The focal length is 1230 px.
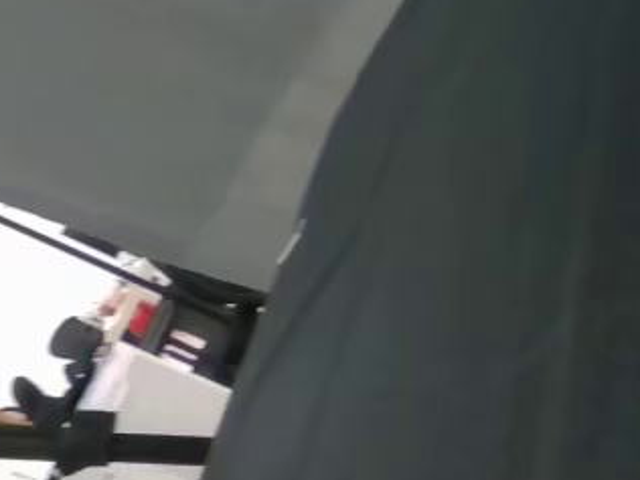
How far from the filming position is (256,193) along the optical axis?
211.6 centimetres

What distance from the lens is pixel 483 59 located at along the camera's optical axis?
53.7cm

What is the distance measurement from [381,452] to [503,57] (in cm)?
18.0

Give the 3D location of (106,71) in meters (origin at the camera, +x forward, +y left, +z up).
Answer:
(1.945, 0.335, 0.265)

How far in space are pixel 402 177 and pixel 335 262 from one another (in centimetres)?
8.9

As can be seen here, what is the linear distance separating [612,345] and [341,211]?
1.519ft

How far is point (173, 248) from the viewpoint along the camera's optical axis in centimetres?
221.1

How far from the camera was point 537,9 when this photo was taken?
479 mm

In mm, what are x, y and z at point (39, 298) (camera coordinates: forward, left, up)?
(4702, 1048, -218)

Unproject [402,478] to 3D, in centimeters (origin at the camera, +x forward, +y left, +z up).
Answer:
(36.8, -2.4, -7.0)

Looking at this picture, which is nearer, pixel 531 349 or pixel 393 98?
pixel 531 349

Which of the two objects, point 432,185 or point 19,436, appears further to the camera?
point 19,436

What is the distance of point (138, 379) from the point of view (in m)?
2.331

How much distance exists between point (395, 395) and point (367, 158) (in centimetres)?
32.2

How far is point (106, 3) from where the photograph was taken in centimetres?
186.0

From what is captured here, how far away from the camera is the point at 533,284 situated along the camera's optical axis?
1.095 feet

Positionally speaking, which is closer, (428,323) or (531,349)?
(531,349)

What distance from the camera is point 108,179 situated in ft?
6.884

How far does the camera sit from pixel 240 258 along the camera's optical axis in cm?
222.5

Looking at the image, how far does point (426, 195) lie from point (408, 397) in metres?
0.136

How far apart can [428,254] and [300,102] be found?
60.35 inches

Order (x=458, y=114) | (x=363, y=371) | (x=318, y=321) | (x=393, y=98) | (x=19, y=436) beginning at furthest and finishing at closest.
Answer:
(x=19, y=436), (x=393, y=98), (x=318, y=321), (x=458, y=114), (x=363, y=371)

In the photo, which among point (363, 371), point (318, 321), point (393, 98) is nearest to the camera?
point (363, 371)
